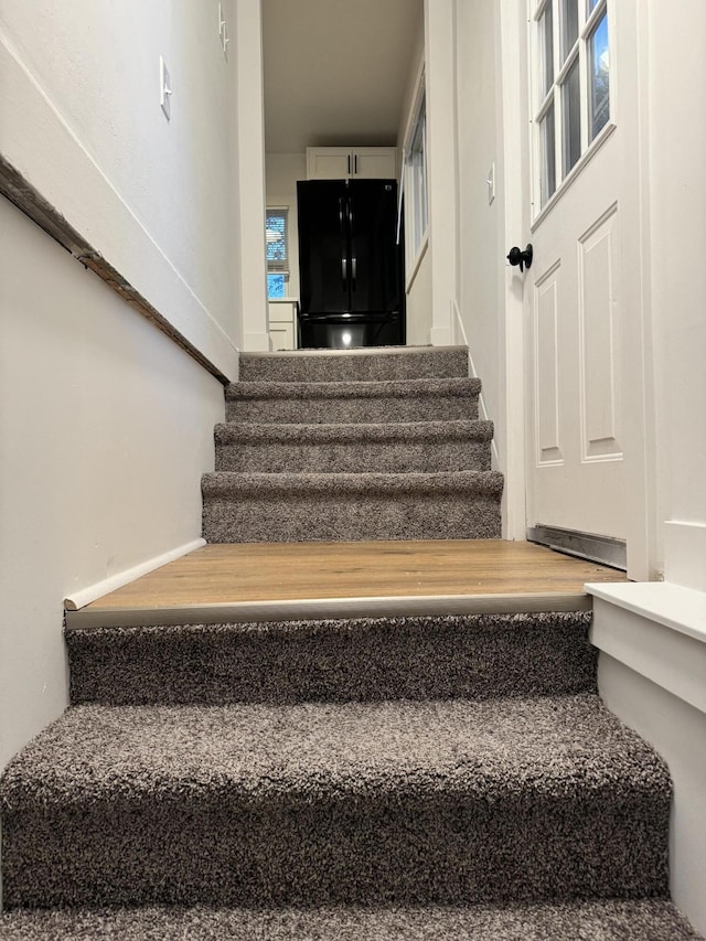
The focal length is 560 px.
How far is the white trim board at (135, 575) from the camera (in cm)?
98.5
